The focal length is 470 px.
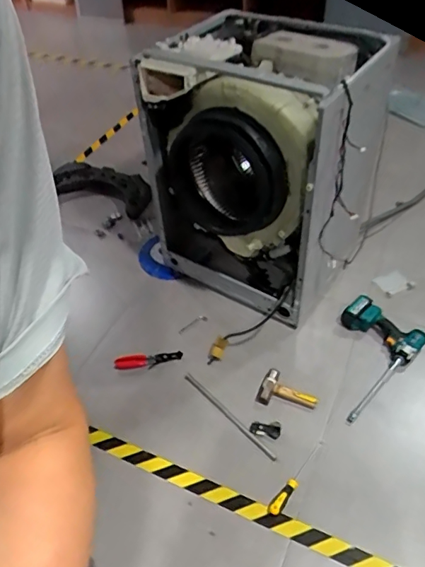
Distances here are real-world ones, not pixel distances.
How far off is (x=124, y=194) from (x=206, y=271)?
2.176ft

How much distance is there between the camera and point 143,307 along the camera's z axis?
167.1 cm

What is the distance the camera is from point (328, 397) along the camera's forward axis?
1.40 meters

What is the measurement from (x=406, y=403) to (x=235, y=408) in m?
0.49

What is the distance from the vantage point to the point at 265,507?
1.21 m

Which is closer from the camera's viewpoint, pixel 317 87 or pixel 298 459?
pixel 317 87

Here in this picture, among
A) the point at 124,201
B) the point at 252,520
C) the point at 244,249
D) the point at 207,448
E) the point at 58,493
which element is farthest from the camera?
the point at 124,201

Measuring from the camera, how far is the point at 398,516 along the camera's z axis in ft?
3.85

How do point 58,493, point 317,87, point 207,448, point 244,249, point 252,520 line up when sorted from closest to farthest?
point 58,493
point 317,87
point 252,520
point 207,448
point 244,249

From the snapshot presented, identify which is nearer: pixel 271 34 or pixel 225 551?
pixel 225 551

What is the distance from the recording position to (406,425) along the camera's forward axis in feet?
4.34

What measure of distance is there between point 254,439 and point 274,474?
0.379 feet

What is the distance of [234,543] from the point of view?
117.6cm

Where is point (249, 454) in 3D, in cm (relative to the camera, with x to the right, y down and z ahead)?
(10.4, 47.7, 131.3)

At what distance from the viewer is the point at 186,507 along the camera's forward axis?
1.24 metres

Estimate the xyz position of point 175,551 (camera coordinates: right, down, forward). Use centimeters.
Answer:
(-9.6, 68.1, 120.3)

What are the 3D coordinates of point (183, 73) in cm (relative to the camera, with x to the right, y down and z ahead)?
(-7.6, -54.8, 122.0)

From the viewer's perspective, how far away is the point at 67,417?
0.991 ft

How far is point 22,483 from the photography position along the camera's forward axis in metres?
0.27

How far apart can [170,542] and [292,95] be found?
1240 mm

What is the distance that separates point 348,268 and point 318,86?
91.4cm

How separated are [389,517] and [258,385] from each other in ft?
1.58

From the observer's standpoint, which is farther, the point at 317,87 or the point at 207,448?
the point at 207,448
